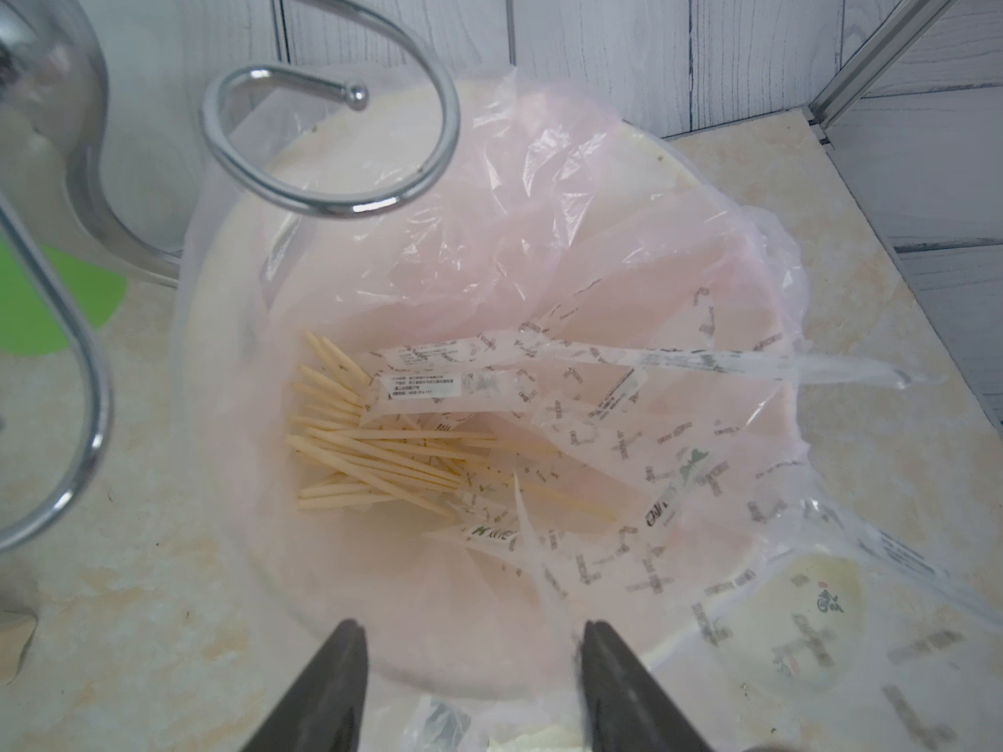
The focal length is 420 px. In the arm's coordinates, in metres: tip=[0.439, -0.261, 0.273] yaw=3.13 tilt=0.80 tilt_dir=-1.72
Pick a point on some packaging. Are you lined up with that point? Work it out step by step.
Packaging: pixel (571, 306)
Spot straight below the gripper: (419, 573)
Error right in the image: about 0.059 m
Error up in the image: about 0.116 m
Image right, in the arm's axes = (cos(yaw), sin(yaw)) = (cos(3.13), sin(3.13)) = (-1.000, 0.012)
Image up, in the arm's axes = (-sin(yaw), cos(yaw)) = (-0.012, -1.000)
Move = error right * image right + error up * image up = 0.059 * (-1.000, 0.012) + 0.116 * (-0.012, -1.000) = (-0.060, -0.115) m
Goal = tip + move = (0.439, -0.261) + (-0.060, -0.115) = (0.379, -0.376) m
Distance to move = sqrt((-0.060)^2 + (-0.115)^2) = 0.130 m
Lined up (within 0.02 m)? 0.130 >= 0.02, so no
